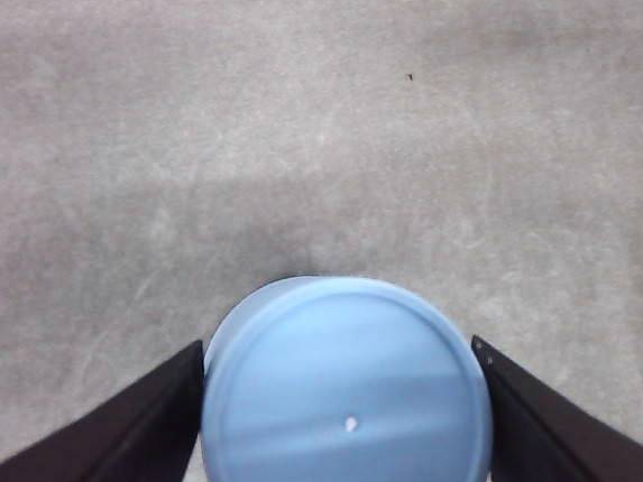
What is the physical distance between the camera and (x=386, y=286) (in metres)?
0.104

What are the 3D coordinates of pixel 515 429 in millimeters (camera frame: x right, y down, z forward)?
(36, 35, 95)

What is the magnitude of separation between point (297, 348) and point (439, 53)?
0.192m

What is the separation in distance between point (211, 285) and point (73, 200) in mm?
66

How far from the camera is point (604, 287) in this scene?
0.228 metres

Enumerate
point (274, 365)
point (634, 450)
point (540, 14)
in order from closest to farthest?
point (634, 450) → point (274, 365) → point (540, 14)

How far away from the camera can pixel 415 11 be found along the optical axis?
246 millimetres

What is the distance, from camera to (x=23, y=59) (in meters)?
0.221

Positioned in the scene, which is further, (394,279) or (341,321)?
(394,279)

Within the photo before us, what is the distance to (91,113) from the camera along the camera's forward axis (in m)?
0.219

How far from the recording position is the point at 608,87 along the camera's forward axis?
249mm

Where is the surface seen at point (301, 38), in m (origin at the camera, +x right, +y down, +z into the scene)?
(-0.009, -0.094, 0.237)

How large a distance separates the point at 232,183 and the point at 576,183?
0.159 m

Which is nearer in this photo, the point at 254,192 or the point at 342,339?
the point at 342,339

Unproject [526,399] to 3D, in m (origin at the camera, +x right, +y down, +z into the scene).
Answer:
(0.038, 0.029, 0.093)

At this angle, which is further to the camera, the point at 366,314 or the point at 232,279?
the point at 232,279

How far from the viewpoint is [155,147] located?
21.9 cm

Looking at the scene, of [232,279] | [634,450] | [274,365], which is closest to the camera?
[634,450]

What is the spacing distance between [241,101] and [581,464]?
194 millimetres

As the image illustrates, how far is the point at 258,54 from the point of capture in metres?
0.233

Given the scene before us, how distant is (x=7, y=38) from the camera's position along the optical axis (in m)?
0.222

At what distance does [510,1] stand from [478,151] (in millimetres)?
84

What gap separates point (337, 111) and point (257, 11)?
60 mm
